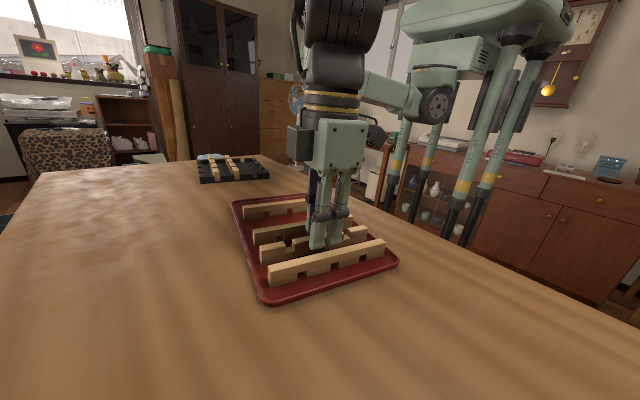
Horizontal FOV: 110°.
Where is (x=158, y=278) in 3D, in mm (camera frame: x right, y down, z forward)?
(-190, 92, 266)

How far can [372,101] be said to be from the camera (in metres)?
0.61

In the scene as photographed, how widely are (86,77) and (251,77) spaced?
5.550ft

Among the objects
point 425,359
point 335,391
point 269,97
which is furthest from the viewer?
point 269,97

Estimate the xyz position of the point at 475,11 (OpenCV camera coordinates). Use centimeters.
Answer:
(40.6, -49.3, 59.0)

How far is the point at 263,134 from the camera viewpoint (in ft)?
11.11

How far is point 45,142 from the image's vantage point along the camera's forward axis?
1787mm

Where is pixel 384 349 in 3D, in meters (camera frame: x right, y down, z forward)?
(0.060, 0.140, 0.211)

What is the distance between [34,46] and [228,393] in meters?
3.71

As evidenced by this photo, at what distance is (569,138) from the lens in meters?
1.57

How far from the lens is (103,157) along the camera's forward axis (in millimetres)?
2041

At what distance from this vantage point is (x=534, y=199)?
1.44 m

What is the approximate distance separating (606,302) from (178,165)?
2465mm

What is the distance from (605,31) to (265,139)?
3292 millimetres

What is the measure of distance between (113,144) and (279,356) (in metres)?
3.27

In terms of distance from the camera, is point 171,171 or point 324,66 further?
point 171,171

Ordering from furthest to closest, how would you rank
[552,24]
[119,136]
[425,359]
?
[119,136]
[552,24]
[425,359]

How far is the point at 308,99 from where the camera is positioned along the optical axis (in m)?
0.24

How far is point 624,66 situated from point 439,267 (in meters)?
2.13

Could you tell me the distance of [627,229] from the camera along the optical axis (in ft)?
3.91

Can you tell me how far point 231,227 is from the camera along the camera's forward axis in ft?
1.25

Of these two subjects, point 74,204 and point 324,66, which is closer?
point 324,66
